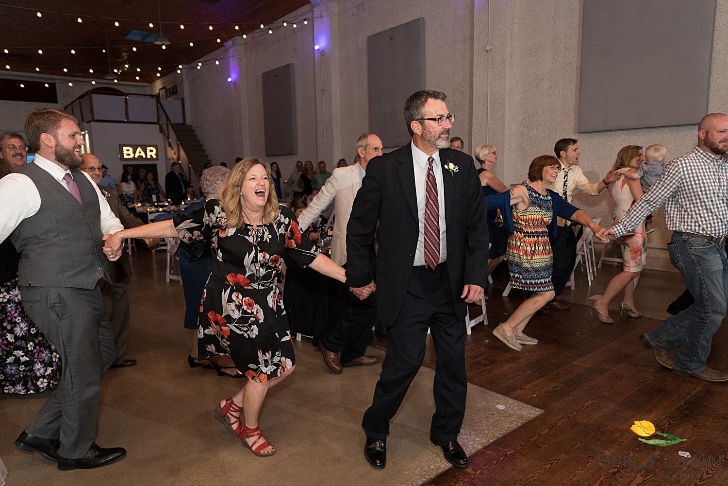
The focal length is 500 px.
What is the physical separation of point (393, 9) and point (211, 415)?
918cm

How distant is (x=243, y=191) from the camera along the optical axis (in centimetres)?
233

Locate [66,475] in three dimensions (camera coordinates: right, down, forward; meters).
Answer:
(-1.40, 1.09, 2.35)

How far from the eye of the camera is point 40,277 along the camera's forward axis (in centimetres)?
217

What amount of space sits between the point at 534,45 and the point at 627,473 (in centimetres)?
691

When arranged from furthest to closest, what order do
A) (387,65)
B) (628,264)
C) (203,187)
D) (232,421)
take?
(387,65) > (628,264) > (203,187) > (232,421)

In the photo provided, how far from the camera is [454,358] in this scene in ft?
7.57

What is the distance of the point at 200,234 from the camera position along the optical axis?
2.42 m

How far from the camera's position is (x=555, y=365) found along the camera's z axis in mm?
3537

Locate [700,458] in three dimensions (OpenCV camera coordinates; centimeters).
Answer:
(159, 102, 236)

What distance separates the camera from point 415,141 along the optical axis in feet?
7.45

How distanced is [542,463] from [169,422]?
201cm

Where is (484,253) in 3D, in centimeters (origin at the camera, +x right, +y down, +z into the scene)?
(54, 5, 225)

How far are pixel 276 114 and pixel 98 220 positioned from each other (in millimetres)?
11882

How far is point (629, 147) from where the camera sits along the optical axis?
4.91 metres

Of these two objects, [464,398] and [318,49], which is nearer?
[464,398]

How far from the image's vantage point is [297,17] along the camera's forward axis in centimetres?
1241

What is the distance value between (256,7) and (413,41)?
4697 millimetres

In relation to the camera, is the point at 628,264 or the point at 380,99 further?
the point at 380,99

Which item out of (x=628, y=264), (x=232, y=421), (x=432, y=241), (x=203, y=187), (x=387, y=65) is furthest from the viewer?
(x=387, y=65)

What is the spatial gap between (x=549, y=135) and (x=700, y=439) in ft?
19.2

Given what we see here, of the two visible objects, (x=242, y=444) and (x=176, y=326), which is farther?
(x=176, y=326)

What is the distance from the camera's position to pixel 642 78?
6.51 metres
